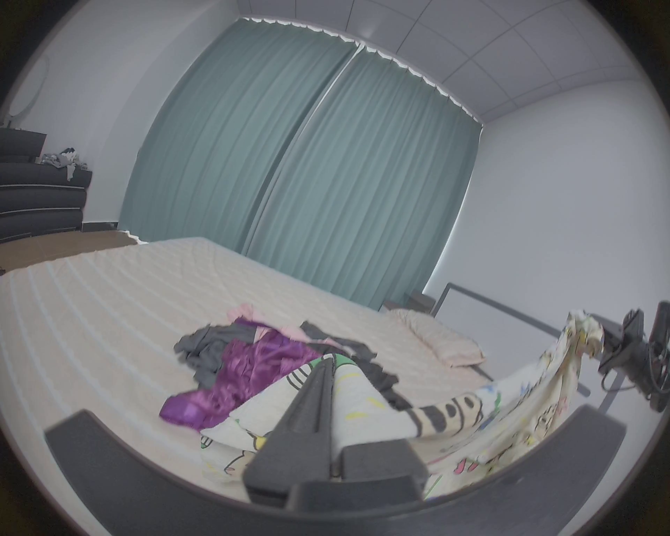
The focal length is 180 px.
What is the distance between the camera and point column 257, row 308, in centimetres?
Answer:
62.0 cm
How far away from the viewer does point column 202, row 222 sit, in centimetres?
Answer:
132.4 cm
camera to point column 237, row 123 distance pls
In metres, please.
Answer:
1.190 m
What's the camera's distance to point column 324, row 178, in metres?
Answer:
1.406 m
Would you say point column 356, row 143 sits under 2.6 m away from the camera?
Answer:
Yes
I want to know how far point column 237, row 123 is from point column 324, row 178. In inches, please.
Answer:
37.3 in
